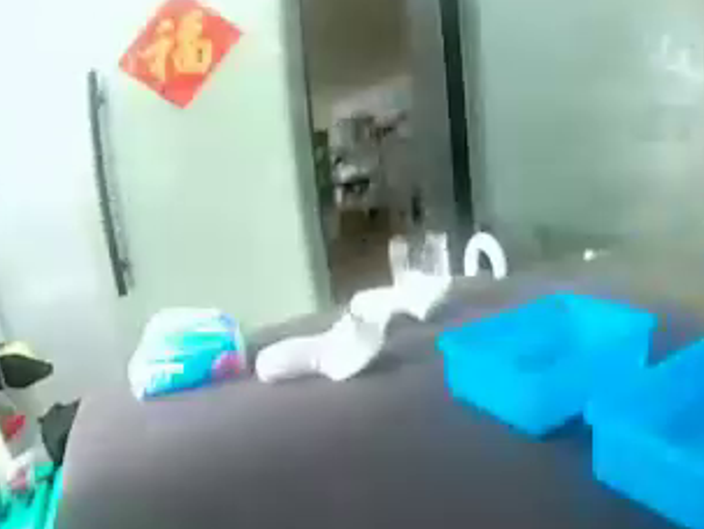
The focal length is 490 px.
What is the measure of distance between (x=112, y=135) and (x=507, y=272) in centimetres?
141.1

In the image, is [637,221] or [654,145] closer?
[654,145]

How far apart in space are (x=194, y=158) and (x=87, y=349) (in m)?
0.753

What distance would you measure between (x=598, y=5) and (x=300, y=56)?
4.221ft

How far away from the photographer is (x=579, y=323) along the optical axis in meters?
0.440

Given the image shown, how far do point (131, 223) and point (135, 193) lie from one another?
10.2 cm

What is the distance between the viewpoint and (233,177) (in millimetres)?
1668

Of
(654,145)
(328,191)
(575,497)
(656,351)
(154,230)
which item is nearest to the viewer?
(575,497)

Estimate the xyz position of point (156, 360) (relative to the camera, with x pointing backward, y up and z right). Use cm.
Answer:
(-52.3, -9.7, -22.6)

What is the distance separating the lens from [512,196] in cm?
78.3

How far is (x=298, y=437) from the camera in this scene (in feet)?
1.244

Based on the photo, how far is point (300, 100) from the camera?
1681 millimetres

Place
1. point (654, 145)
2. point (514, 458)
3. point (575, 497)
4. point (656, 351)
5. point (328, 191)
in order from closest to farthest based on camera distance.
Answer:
point (575, 497) → point (514, 458) → point (656, 351) → point (654, 145) → point (328, 191)

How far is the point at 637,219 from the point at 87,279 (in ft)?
5.405

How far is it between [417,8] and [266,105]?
2.987ft

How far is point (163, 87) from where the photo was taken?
1546 millimetres

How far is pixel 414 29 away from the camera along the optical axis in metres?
0.860

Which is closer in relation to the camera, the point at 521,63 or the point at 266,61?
the point at 521,63

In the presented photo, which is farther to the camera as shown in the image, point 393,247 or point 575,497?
point 393,247

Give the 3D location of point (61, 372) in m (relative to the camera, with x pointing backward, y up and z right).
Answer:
(-1.561, -0.321, -1.093)

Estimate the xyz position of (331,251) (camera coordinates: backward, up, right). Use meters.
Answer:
(-1.791, 0.047, -0.076)

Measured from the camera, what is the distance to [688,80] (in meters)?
0.439

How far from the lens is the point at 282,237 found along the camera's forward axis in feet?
5.728
